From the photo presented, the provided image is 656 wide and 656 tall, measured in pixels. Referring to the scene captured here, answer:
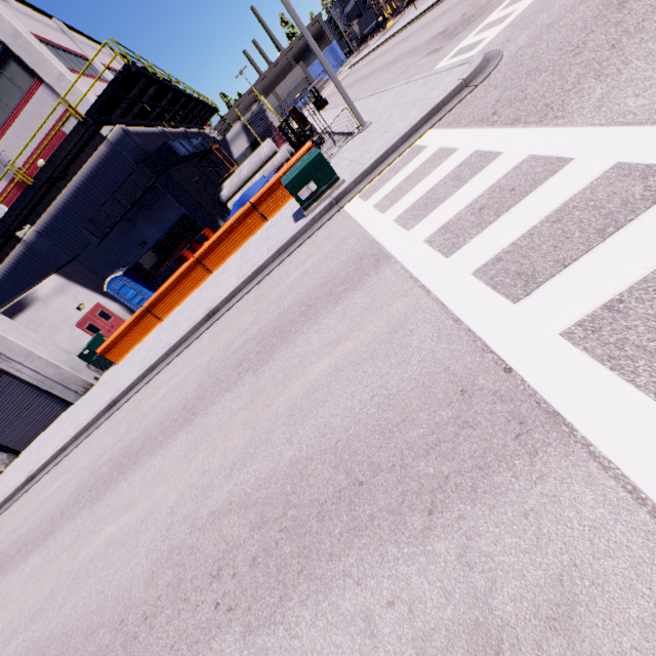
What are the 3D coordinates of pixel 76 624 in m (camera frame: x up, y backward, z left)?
(-4.25, -4.70, 3.61)

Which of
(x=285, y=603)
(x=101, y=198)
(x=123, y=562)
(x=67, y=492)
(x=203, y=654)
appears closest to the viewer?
(x=285, y=603)

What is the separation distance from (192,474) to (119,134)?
64.8ft

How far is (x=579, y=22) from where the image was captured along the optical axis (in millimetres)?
6488

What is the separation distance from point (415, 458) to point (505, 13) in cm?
1459

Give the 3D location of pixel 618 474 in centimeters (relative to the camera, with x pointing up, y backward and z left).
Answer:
(-88, -199, -176)

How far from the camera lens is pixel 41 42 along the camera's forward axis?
17.0 metres

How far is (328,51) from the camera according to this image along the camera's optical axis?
7731 cm

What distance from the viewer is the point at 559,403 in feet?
8.00

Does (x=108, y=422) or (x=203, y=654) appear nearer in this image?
(x=203, y=654)

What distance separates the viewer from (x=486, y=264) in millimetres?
3873

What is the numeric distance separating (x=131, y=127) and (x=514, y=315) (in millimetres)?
24203

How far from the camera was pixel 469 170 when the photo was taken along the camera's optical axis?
5582mm

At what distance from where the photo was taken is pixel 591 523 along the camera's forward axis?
1927 millimetres

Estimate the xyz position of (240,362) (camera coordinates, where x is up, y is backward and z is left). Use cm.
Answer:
(-71, -681, 182)

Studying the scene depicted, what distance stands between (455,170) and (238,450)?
599 centimetres

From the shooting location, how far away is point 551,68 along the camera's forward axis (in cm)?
600

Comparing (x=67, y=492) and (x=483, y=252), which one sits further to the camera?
(x=67, y=492)

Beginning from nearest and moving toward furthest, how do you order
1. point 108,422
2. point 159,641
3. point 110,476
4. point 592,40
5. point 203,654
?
1. point 203,654
2. point 159,641
3. point 592,40
4. point 110,476
5. point 108,422

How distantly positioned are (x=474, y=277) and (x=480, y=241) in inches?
25.9

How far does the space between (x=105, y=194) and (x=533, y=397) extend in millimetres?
23381

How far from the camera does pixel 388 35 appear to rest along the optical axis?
1494 inches

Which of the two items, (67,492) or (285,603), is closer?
(285,603)
